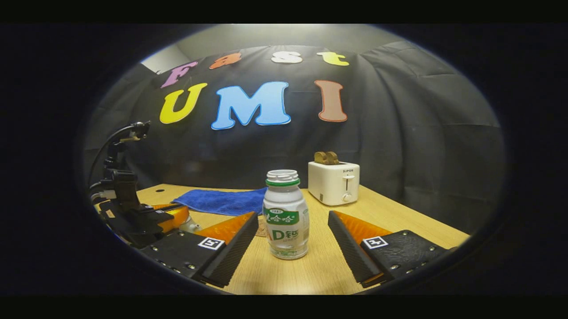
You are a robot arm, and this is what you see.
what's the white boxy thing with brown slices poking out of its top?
It's a toaster with bread in it.

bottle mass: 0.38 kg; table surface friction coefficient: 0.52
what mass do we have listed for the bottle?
The bottle's mass is listed as 0.38 kg.

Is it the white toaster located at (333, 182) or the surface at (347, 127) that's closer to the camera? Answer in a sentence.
The white toaster located at (333, 182) is the nearer one.

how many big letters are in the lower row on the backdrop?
There are three letters in the lower row.

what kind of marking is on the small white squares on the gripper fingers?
black-and-white fiducial-style tag

